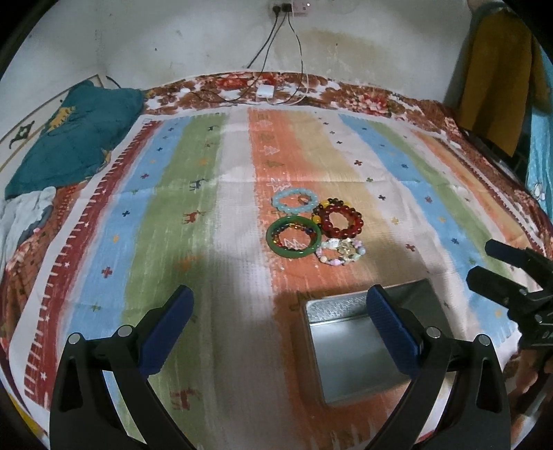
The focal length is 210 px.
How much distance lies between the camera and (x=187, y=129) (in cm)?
51.9

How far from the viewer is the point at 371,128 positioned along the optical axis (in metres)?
0.628

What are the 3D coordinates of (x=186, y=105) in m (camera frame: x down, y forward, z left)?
(-0.472, 0.655, 0.358)

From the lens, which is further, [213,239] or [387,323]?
[213,239]

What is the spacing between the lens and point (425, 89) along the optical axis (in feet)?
2.863

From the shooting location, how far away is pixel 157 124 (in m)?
0.557

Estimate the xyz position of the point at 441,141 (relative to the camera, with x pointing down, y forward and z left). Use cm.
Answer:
(-42.7, 74.9, -78.7)

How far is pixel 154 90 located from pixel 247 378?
1.101 metres

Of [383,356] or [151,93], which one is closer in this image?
[383,356]

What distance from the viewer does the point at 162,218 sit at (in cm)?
29.6

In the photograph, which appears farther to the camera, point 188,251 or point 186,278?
point 188,251

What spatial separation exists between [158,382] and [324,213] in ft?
1.048

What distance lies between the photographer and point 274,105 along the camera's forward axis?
0.665m

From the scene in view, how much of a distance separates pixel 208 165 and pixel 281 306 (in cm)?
30.9

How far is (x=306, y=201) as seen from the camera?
345 mm

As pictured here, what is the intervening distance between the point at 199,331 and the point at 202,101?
0.801 m

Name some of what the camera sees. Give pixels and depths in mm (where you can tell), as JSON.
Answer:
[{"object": "teal pillow", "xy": [76, 135]}, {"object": "empty metal tin", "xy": [349, 353], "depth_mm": 186}, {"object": "white charger", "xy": [264, 92], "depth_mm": 749}, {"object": "striped cloth", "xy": [207, 215], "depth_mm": 308}, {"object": "mustard garment", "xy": [494, 76]}, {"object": "green bangle", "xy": [294, 254]}]

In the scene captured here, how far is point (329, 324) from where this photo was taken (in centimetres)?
20.7
